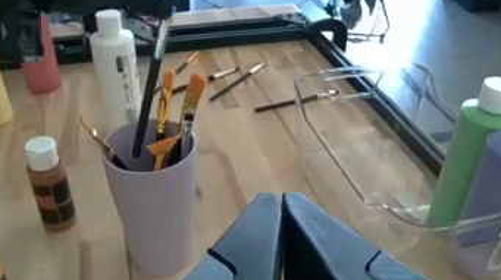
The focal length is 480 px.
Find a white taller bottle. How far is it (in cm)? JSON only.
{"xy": [110, 41], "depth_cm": 52.5}
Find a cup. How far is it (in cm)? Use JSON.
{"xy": [153, 192], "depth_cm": 37.8}
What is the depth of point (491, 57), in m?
2.680
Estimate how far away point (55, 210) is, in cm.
46.3
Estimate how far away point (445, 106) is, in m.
2.241
